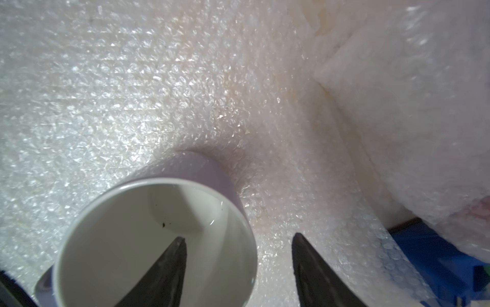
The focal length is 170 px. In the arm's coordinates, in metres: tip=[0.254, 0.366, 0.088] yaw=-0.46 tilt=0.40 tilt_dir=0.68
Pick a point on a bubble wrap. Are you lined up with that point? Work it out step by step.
Bubble wrap: pixel (128, 81)
Where the gripper would land: (227, 195)
Offset right in the image ≈ -0.082 m
Offset up in the image ≈ 0.096 m
Image right, in the arm's axes = (cos(yaw), sin(yaw)) = (cos(-0.46), sin(-0.46)) = (0.896, -0.444)
Image up, in the arm's axes = (-sin(yaw), cos(yaw)) = (0.444, 0.896)
Move = offset right × image right + offset up × image up = -0.082 × (0.896, -0.444) + 0.096 × (0.444, 0.896) = (-0.031, 0.122) m
New position = tip + move = (0.254, 0.366) + (-0.031, 0.122) = (0.223, 0.488) m
Length of the move = √((-0.031)² + 0.122²) = 0.126 m
Lined up (within 0.02 m)? 0.126 ≥ 0.02, so no
